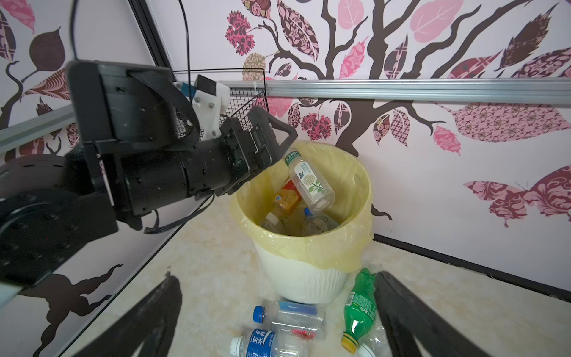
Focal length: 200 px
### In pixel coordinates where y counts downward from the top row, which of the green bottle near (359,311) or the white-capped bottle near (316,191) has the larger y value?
The green bottle

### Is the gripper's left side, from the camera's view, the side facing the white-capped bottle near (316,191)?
No

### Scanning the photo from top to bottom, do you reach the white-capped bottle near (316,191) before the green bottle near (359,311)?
Yes

